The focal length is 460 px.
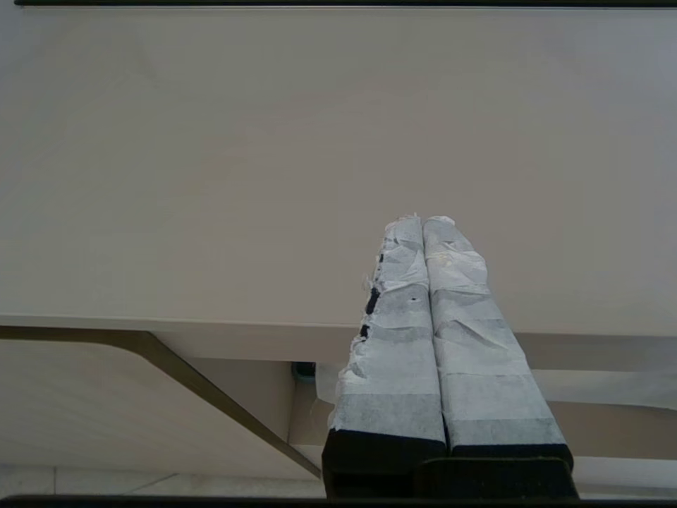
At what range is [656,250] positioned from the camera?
0.764 ft

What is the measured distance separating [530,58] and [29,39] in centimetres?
40.2

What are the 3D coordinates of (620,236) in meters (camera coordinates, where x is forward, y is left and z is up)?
(0.241, -0.158, 0.010)

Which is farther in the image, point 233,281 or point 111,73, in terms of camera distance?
point 111,73

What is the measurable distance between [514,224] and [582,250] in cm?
3.9

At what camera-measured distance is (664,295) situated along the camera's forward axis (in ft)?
0.714

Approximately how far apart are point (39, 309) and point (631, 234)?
0.323 meters

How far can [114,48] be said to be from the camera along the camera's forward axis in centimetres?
38.4

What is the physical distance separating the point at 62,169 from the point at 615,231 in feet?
1.129

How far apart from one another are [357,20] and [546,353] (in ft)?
0.975

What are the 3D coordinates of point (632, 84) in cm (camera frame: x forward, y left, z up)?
(30.9, -21.1, 12.2)

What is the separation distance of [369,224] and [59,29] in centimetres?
33.1

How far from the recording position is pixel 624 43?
1.091 feet

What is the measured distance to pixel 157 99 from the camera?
34.5 cm

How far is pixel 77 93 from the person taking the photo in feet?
1.173

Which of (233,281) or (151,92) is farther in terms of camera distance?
(151,92)

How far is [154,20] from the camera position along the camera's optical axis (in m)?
0.398

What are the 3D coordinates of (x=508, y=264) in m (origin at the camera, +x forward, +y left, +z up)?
(0.239, -0.091, -0.006)

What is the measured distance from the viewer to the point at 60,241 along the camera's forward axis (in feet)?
0.919

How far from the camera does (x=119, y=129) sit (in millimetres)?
332
